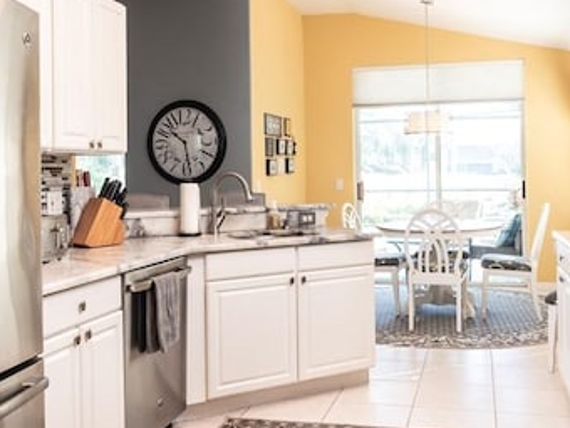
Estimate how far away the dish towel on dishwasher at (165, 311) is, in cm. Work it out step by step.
Edge pixels: (167, 272), (167, 350)
True size ~ 35.2 cm
Size in pixels = 350 - 272 = 78 px
Focal length ~ 640 px
Depth = focal length * true size / size in pixels = 640 * 35.2 / 78 = 288.8 cm
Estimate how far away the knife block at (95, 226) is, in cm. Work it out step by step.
Edge pixels: (73, 232), (125, 232)
True size ~ 26.5 cm
Size in pixels = 125 - 73 = 52 px
Depth = focal length * true size / size in pixels = 640 * 26.5 / 52 = 326.2 cm
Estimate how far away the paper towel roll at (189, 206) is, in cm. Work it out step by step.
Edge pixels: (190, 182), (189, 236)
True size ~ 32.0 cm
Size in pixels = sqrt((190 - 189)**2 + (236 - 182)**2) = 54 px
Depth = focal length * true size / size in pixels = 640 * 32.0 / 54 = 379.3 cm
